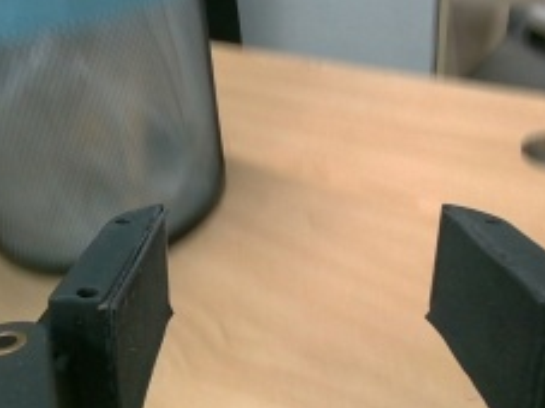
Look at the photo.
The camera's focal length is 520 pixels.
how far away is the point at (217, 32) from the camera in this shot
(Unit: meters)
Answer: I'd estimate 1.594 m.
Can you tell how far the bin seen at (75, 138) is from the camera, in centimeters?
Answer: Roughly 28.9 cm from the viewpoint.
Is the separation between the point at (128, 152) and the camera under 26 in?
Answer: yes
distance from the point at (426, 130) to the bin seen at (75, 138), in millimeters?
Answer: 278 mm or so.
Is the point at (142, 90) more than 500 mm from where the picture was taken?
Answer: no
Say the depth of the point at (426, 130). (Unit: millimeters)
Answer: Somewhere near 434 mm.
